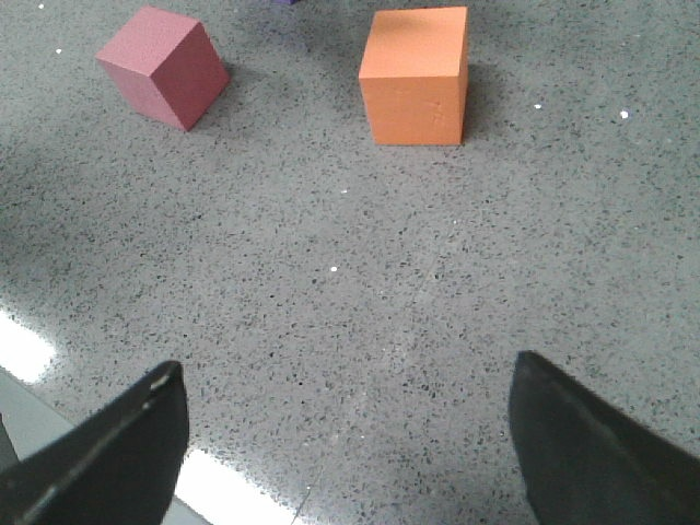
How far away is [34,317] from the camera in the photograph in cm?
36.8

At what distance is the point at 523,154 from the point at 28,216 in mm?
365

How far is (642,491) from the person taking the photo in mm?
69

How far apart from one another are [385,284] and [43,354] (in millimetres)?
226

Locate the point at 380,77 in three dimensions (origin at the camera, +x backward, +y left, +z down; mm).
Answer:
(-326, -20, -104)

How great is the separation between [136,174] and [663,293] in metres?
0.362

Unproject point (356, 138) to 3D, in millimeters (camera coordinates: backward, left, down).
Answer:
(-388, -7, -80)

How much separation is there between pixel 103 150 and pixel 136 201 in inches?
2.68

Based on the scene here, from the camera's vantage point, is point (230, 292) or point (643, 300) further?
point (230, 292)

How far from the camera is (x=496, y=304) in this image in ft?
1.006

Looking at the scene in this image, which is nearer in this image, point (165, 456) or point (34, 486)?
point (34, 486)

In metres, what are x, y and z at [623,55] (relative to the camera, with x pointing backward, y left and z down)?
(-0.375, -0.191, -0.134)

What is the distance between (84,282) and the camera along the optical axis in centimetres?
37.3

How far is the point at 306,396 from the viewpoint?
0.993 feet

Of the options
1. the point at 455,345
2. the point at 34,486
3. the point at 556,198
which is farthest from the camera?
the point at 556,198

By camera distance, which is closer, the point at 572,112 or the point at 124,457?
the point at 124,457

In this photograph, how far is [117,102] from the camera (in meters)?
0.459

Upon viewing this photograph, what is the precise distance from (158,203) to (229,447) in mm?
187

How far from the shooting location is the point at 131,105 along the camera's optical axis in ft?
1.443

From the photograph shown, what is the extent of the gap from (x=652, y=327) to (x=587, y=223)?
0.225ft

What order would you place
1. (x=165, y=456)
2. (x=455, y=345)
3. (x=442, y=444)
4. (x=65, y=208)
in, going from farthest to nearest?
(x=65, y=208) > (x=455, y=345) > (x=442, y=444) > (x=165, y=456)

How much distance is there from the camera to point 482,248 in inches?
12.79

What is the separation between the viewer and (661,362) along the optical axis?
27.5cm
